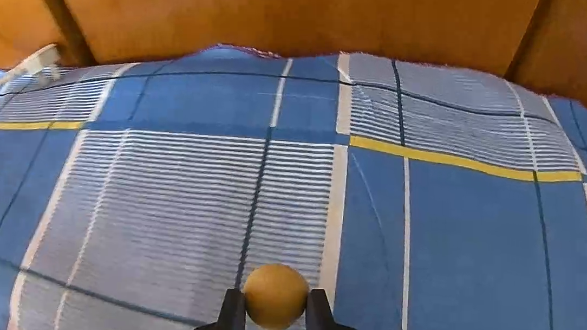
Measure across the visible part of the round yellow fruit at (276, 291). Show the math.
True size ≈ 2.4 cm
Edges: (259, 326), (289, 267)
Apparent size = √((289 - 259)² + (326 - 267)²) = 66 px
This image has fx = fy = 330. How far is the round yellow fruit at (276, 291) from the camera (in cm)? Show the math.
Depth = focal length × true size / apparent size = 330 × 2.4 / 66 = 12.0 cm
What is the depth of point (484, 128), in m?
0.180
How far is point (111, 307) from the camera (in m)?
0.149
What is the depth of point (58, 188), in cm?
18.3
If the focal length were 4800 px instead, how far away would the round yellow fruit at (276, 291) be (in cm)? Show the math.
Depth = focal length × true size / apparent size = 4800 × 2.4 / 66 = 174.5 cm
